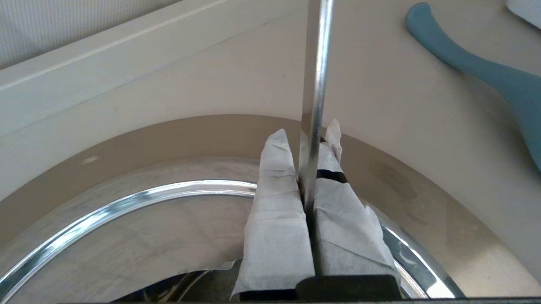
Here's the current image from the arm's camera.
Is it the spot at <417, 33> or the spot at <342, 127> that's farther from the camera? the spot at <417, 33>
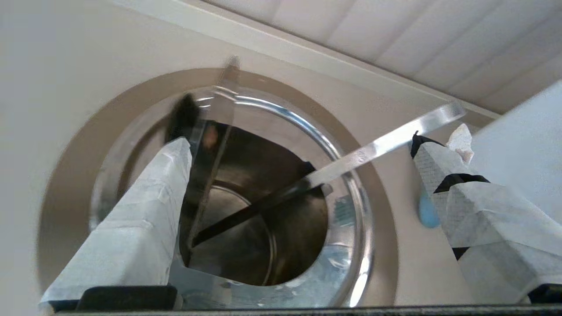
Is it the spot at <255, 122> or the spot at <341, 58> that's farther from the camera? the spot at <341, 58>
